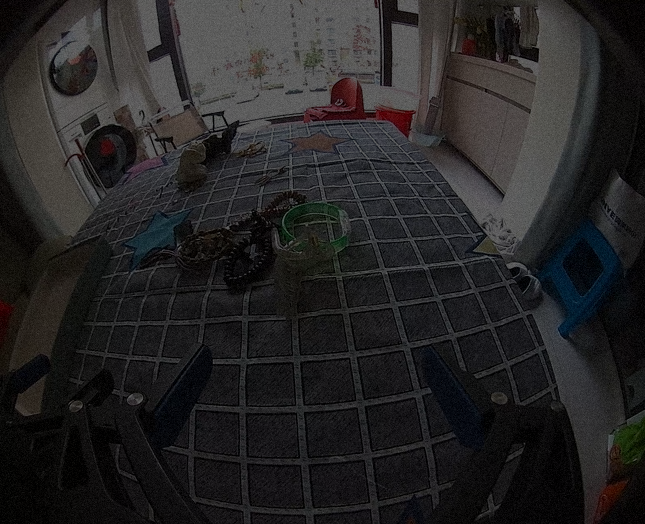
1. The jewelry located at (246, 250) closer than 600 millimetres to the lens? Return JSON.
{"result": true}
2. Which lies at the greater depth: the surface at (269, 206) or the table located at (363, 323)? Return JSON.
{"result": "surface at (269, 206)"}
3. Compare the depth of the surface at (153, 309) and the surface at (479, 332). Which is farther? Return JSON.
{"result": "surface at (153, 309)"}
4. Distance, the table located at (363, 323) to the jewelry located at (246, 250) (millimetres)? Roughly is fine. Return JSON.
{"result_mm": 149}
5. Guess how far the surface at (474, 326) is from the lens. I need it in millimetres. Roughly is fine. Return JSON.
{"result_mm": 182}
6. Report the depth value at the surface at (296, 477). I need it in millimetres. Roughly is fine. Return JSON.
{"result_mm": 125}
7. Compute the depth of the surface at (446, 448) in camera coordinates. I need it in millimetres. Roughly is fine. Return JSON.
{"result_mm": 126}
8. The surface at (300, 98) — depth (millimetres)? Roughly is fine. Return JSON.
{"result_mm": 1766}
